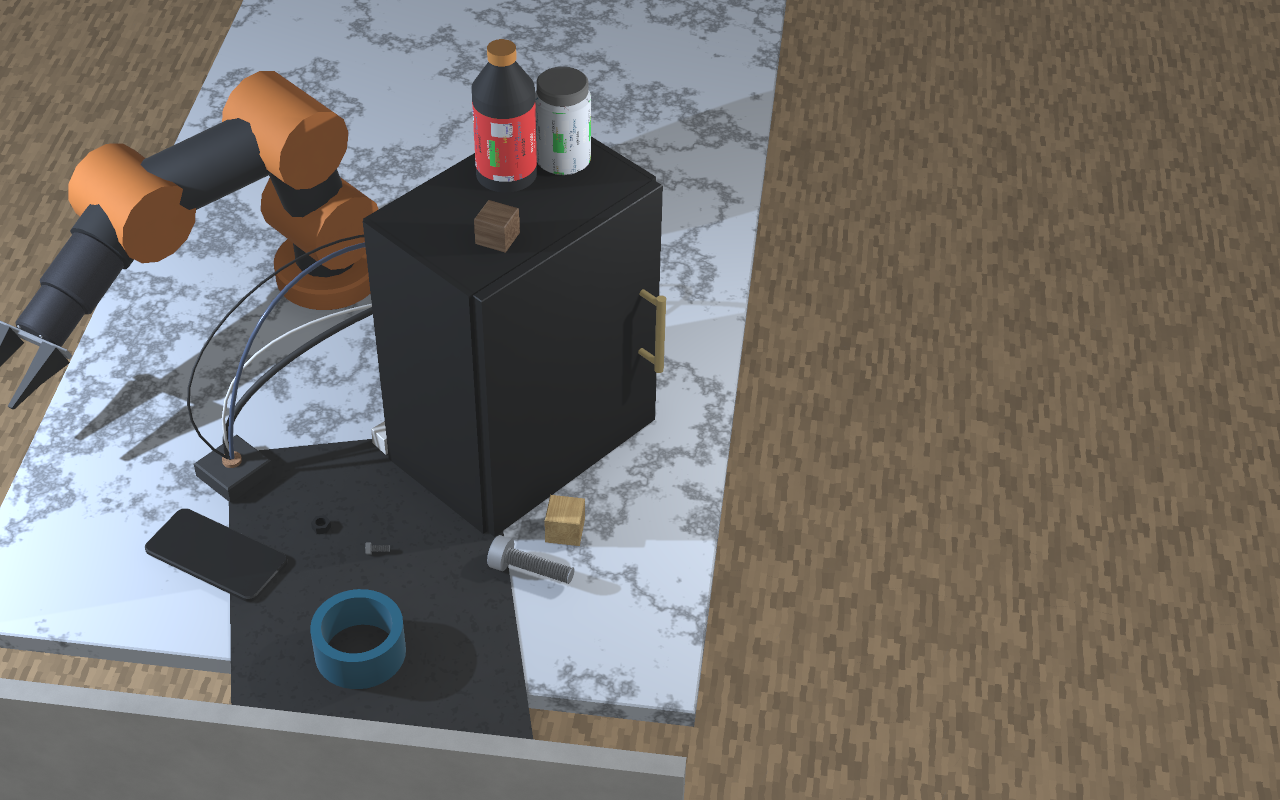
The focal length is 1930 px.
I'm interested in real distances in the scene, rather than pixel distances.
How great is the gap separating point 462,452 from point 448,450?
29 mm

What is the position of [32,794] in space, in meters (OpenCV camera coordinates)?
(-0.551, 0.358, 1.747)

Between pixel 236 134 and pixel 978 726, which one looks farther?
pixel 978 726

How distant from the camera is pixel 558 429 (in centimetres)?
219.5

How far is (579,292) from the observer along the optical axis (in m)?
2.079

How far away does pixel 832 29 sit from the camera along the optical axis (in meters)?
4.184

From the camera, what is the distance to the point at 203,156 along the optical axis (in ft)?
7.486

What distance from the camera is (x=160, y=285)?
2.513 meters

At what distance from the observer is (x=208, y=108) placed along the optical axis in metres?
2.781

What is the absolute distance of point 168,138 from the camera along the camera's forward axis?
12.714ft

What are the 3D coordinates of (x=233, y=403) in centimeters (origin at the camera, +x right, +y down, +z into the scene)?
(-46.4, 0.4, 219.7)

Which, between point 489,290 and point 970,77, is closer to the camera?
point 489,290

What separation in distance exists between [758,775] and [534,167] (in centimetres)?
114.2

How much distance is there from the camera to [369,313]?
224.6cm

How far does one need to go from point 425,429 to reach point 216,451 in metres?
0.257

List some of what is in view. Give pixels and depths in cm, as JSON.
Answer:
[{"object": "jar", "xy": [563, 120], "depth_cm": 203.9}]

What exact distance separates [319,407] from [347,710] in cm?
45.8
